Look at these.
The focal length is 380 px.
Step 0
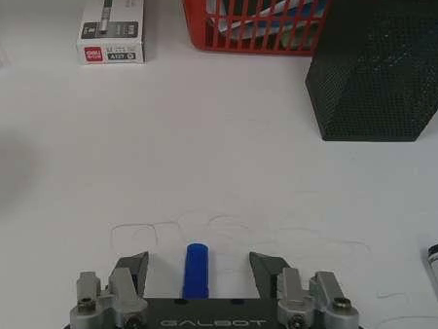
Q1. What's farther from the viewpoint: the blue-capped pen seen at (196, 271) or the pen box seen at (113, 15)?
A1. The pen box is further away.

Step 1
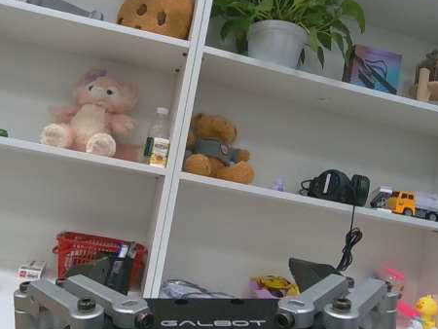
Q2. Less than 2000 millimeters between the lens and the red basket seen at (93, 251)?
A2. yes

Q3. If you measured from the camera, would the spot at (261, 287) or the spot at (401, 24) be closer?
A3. Pretty sure it's the spot at (261, 287).

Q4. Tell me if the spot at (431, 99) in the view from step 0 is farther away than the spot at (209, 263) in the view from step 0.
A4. yes

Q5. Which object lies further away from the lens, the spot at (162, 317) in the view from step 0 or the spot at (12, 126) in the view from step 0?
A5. The spot at (12, 126) in the view from step 0 lies farther out.

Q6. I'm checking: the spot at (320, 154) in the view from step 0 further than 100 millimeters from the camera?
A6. yes

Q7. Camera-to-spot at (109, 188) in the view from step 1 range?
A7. Looks like 1163 millimeters.

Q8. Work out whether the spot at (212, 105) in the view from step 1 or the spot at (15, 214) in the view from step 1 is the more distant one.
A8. The spot at (212, 105) in the view from step 1, by depth.

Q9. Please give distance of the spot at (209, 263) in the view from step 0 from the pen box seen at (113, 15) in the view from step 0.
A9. Around 248 millimeters.

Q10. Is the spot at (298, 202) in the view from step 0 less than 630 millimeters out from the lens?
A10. yes

